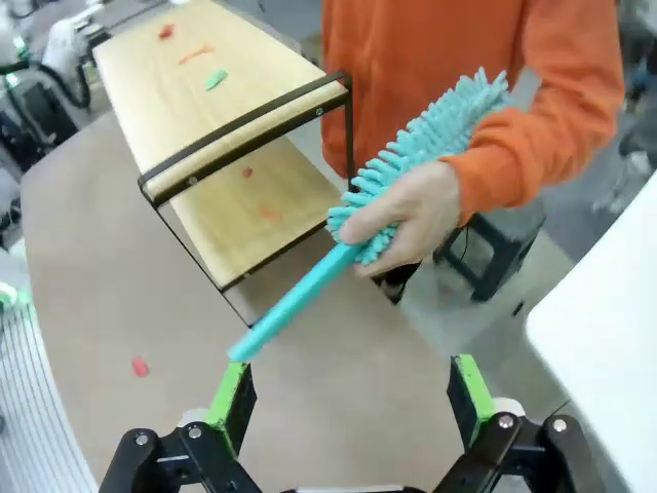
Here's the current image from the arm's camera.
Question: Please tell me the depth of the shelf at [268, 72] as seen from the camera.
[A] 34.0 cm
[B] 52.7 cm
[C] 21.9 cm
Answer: A

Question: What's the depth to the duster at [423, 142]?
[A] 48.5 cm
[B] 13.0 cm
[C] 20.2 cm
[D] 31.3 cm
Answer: D

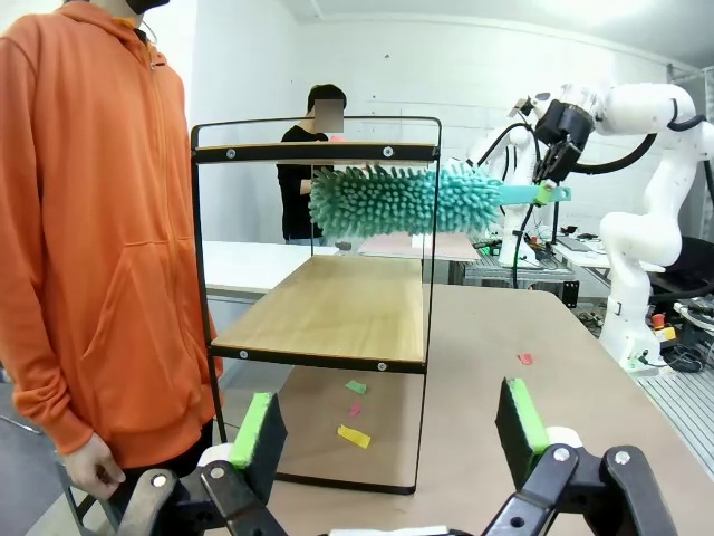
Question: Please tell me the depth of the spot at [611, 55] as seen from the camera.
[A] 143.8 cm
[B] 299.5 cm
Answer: B

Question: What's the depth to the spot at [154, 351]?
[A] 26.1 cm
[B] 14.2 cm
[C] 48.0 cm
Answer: C

